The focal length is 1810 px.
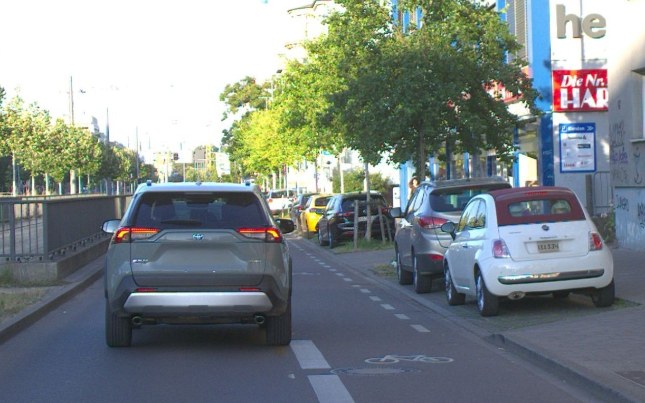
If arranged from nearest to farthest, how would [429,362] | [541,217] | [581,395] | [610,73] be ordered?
[581,395], [429,362], [541,217], [610,73]

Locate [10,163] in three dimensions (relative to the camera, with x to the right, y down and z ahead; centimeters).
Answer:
(-1371, -165, 7953)

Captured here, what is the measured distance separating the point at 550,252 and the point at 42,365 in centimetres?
728

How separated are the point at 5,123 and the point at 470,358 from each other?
64303mm

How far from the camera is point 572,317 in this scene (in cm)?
2037

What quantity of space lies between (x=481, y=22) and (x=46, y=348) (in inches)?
675

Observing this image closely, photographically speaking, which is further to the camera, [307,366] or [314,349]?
[314,349]

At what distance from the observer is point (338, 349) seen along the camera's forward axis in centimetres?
1756

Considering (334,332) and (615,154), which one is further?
(615,154)

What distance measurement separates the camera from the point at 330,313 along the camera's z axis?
2302cm

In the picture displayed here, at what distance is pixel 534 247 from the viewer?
21283 mm

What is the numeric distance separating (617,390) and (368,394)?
6.36ft

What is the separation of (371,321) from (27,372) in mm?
6758

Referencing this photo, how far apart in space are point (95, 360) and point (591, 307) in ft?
24.4

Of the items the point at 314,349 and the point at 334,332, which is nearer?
the point at 314,349

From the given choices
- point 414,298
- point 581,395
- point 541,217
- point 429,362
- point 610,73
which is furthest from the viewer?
point 610,73

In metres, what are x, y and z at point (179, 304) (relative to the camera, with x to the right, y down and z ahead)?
(-1.33, 0.96, 16.83)

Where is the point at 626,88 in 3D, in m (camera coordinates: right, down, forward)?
(6.12, -2.27, 36.42)

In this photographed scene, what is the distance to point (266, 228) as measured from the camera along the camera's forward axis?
17057 mm

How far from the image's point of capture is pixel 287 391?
1398cm

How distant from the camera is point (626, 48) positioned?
36.4 m

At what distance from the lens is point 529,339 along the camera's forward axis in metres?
17.1

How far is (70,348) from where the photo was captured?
17.8m
